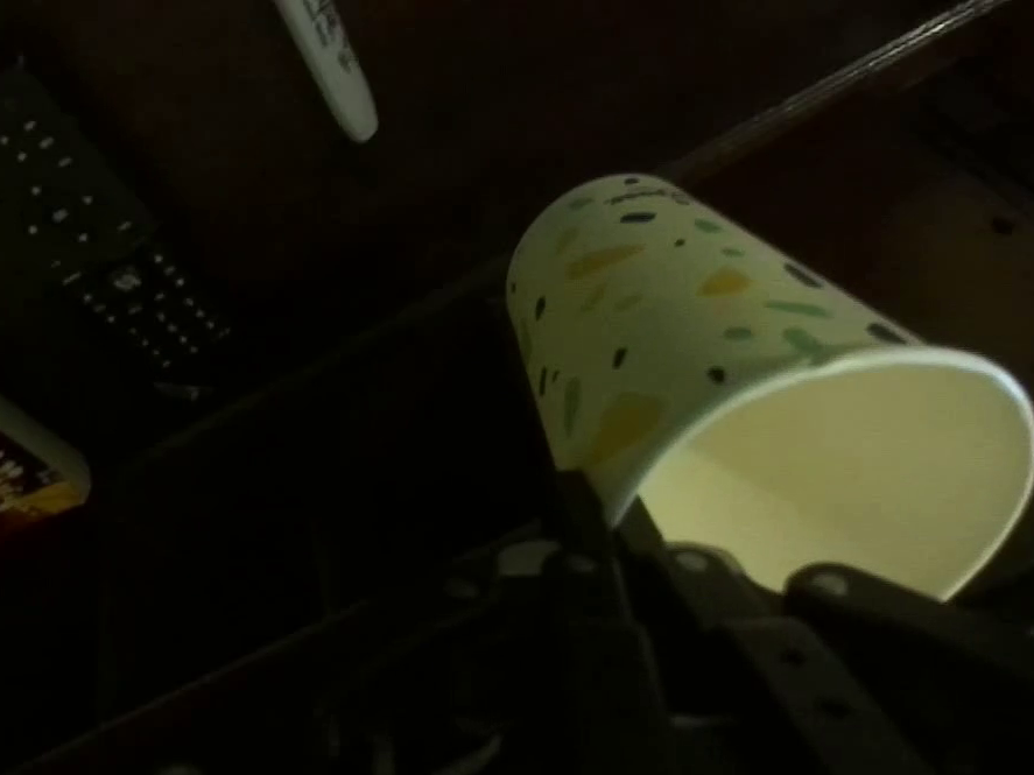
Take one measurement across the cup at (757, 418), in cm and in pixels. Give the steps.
Actual size: about 12.7 cm
Edge pixels: (508, 281), (995, 550)
Size in pixels = sqrt((995 - 508)^2 + (550 - 281)^2) = 556 px
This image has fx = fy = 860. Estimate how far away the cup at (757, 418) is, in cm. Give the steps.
Distance from the camera = focal length * actual size / size in pixels = 860 * 12.7 / 556 = 19.6 cm
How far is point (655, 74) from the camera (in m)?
0.364
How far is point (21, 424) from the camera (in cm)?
39.3
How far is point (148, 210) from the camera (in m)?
0.326
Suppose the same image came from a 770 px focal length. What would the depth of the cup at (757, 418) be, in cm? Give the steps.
Distance from the camera = focal length * actual size / size in pixels = 770 * 12.7 / 556 = 17.6 cm
